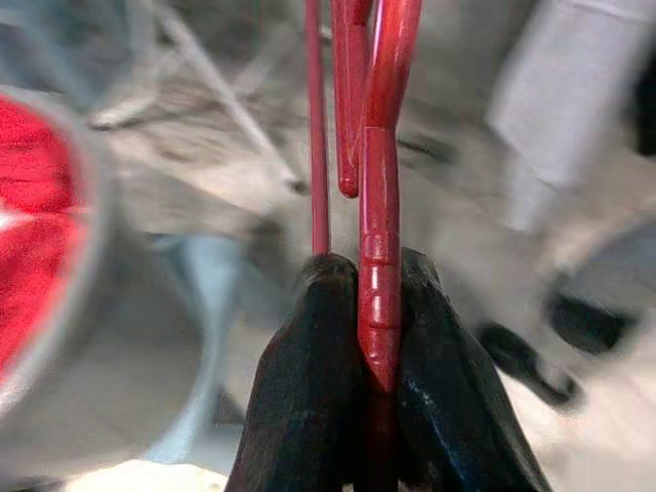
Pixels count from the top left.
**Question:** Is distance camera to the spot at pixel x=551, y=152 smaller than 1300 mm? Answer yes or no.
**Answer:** Yes.

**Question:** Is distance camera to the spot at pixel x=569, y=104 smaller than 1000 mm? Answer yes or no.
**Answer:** Yes.

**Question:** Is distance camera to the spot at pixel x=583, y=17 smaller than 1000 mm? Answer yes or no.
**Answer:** Yes.

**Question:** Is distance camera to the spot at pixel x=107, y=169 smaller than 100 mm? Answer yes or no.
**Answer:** No.

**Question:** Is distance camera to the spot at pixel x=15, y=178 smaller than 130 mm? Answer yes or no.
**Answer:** No.

